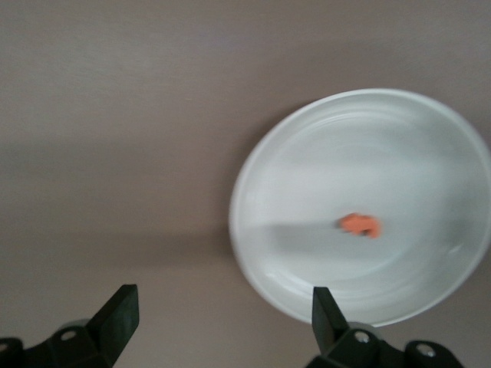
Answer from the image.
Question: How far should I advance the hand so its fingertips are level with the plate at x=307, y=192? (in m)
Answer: 0.084 meters

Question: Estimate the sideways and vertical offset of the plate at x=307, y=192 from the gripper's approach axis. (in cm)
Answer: right: 6.0 centimeters; up: 4.4 centimeters

